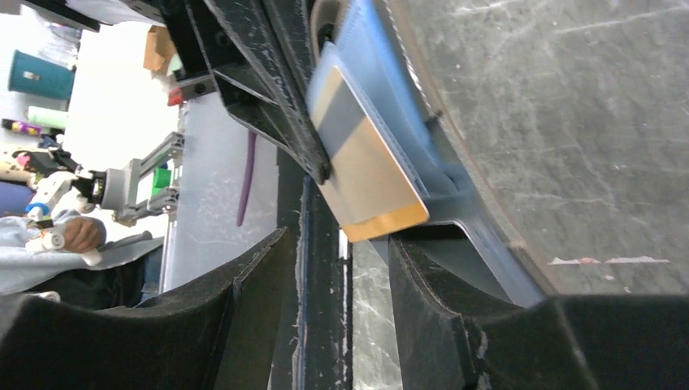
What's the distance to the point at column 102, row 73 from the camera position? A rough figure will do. Approximately 2172 millimetres.
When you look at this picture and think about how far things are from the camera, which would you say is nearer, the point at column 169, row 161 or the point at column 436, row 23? Looks like the point at column 436, row 23.
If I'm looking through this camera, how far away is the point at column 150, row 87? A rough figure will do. Depth: 2284 millimetres.
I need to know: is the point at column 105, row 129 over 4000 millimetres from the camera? no
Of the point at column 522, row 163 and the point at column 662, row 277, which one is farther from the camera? The point at column 522, row 163.
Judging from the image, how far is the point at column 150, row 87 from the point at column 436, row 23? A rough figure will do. It's about 2484 millimetres.
